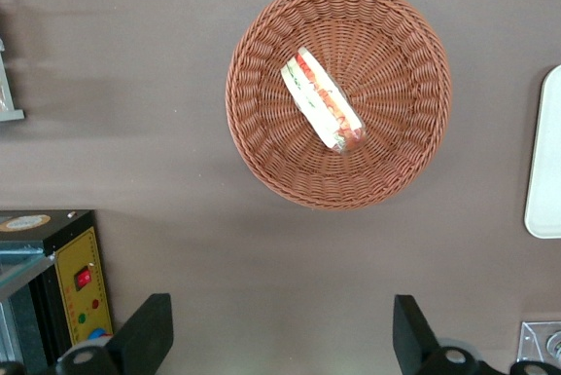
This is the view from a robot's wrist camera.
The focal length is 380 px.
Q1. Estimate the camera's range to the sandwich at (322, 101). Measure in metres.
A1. About 0.448 m

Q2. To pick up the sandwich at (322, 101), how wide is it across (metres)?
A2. About 0.052 m

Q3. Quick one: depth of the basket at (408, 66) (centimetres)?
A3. About 51.7 cm

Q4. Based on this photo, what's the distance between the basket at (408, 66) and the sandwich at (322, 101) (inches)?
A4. About 6.0 in

